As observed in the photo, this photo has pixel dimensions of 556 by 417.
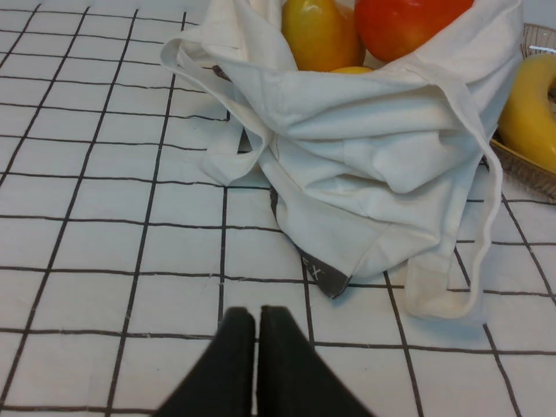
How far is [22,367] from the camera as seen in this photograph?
23.4cm

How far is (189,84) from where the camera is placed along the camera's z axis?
1.418 feet

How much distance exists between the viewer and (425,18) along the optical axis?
325 mm

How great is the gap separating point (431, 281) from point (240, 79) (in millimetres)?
161

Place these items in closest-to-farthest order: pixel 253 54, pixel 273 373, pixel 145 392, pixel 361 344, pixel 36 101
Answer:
pixel 273 373, pixel 145 392, pixel 361 344, pixel 253 54, pixel 36 101

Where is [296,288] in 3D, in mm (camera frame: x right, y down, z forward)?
(10, 44, 290)

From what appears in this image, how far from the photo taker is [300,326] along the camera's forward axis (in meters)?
0.27

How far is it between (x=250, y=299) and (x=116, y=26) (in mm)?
337

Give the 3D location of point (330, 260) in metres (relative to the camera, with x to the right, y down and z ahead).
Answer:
(0.030, 0.029, 0.295)

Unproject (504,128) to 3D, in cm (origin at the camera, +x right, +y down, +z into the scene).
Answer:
(16.9, -6.0, 40.5)

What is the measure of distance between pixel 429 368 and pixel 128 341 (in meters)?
0.15

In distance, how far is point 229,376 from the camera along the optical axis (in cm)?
8.4

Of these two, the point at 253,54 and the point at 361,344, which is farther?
the point at 253,54

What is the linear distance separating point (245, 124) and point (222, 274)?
10.0 centimetres

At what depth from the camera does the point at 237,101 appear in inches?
13.43

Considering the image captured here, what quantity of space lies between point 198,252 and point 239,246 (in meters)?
0.02

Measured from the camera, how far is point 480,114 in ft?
1.00

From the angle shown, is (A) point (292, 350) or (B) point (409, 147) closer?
(A) point (292, 350)

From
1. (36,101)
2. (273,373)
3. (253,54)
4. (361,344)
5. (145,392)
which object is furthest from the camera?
(36,101)

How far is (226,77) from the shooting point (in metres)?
0.36

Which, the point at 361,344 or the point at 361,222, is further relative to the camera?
the point at 361,222

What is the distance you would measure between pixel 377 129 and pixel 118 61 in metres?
0.25

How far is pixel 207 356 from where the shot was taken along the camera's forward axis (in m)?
0.09
